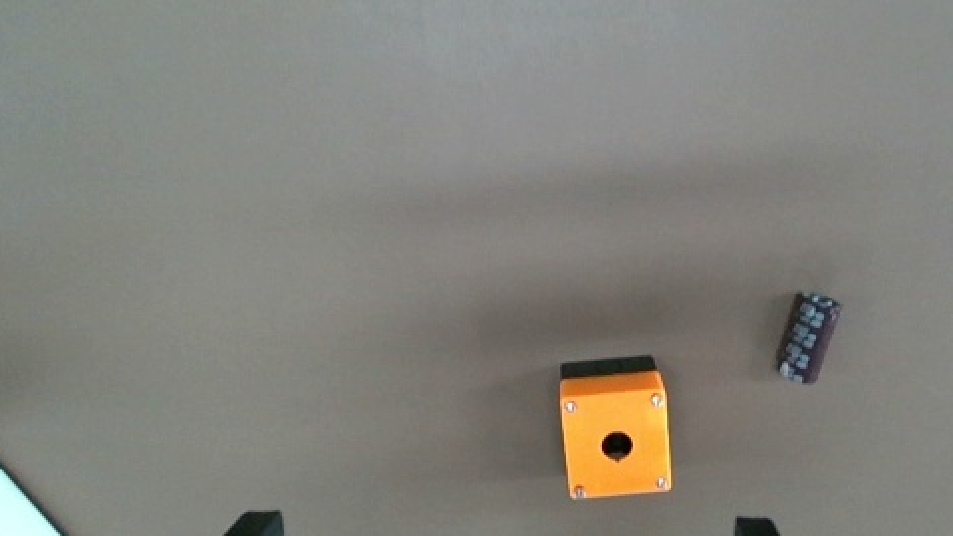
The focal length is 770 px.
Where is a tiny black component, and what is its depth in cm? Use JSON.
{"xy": [811, 338], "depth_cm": 54.9}
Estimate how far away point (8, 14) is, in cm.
51.1
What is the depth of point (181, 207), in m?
0.545
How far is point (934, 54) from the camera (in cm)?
52.3
